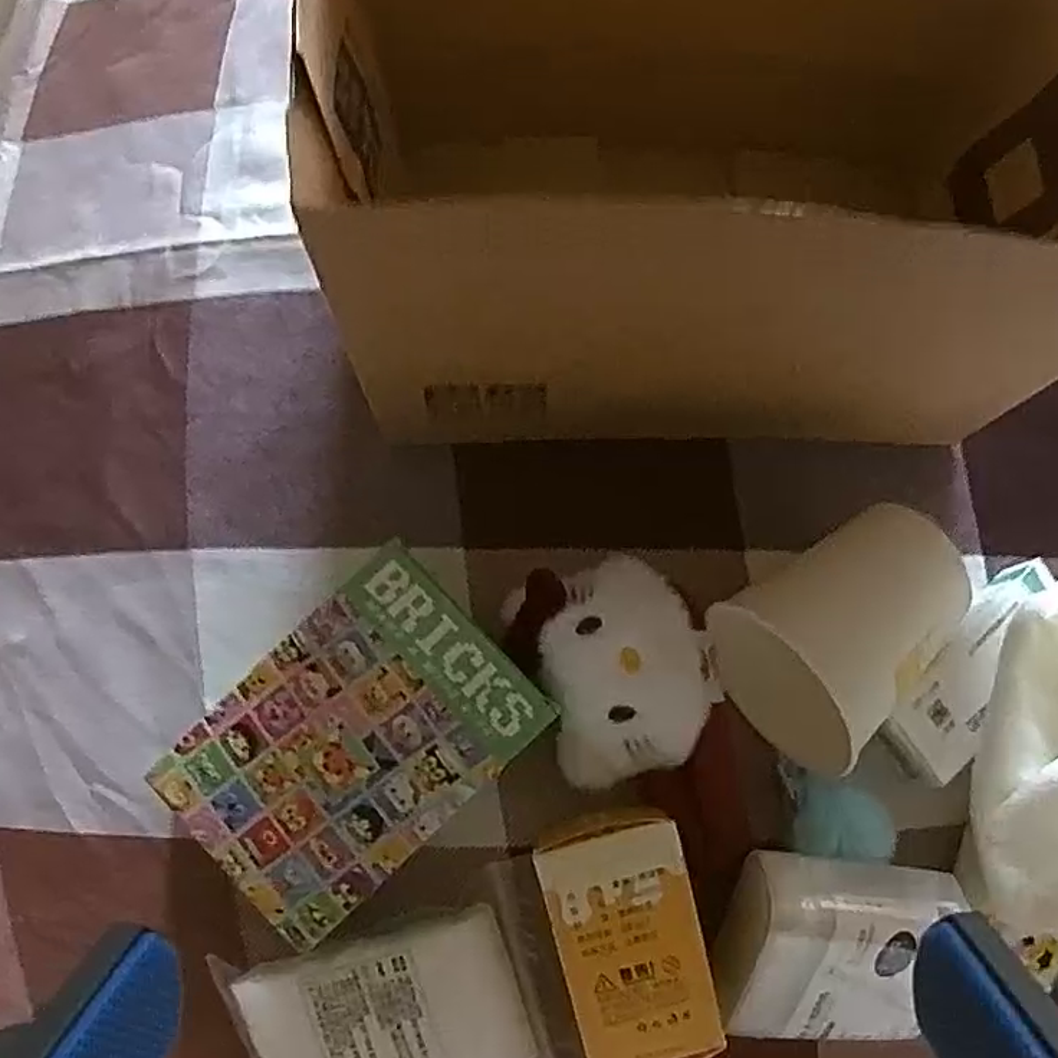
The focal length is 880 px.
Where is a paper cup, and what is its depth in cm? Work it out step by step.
Pixel: (824, 644)
Opposite edges: (786, 567), (908, 689)
Size in pixels = sqrt((908 - 786)**2 + (689 - 567)**2) = 173 px
Physical size ~ 5.6 cm
Distance from the camera = focal length * physical size / size in pixels = 880 * 5.6 / 173 = 28.5 cm
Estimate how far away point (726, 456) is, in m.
0.33
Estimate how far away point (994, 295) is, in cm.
20.7
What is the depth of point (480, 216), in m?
0.18
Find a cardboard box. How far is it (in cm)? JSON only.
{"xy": [663, 131], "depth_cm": 32.4}
